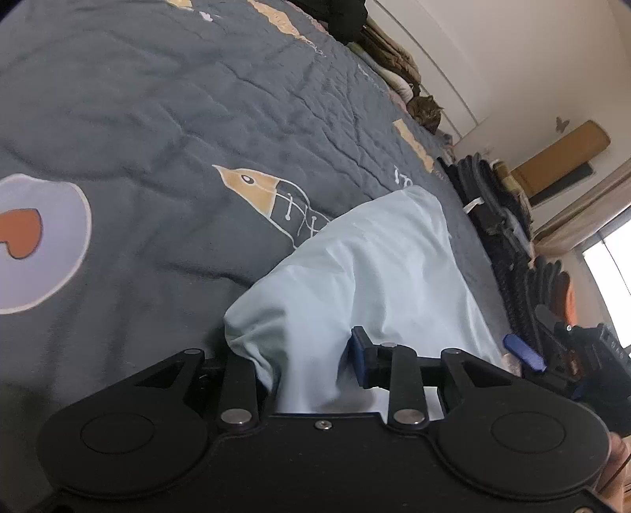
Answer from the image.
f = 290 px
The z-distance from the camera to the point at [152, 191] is 5 in.
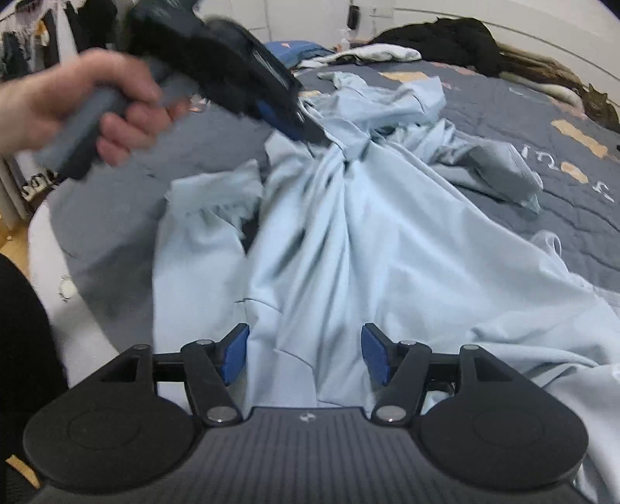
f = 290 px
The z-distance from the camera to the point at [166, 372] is 3 in.
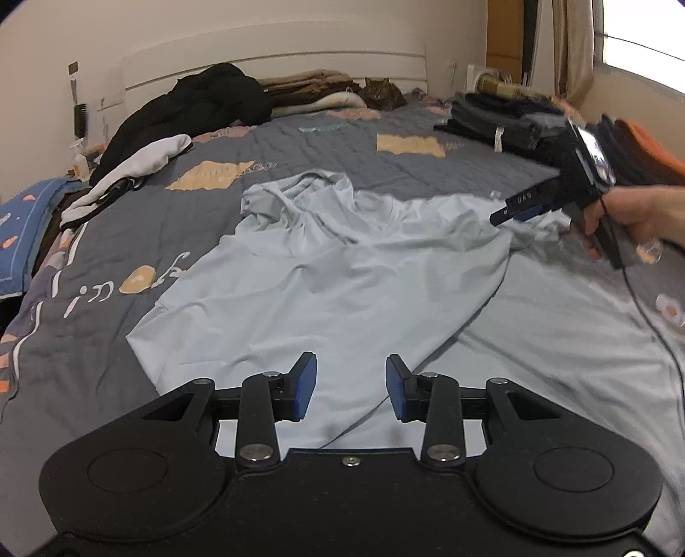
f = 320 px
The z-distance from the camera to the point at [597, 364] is 9 in.
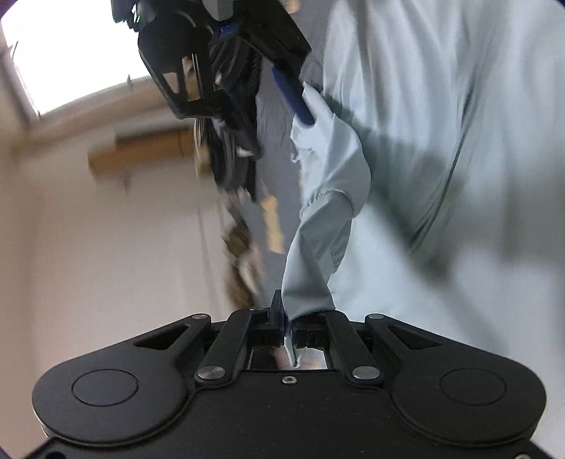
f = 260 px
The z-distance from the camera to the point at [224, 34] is 6 in.
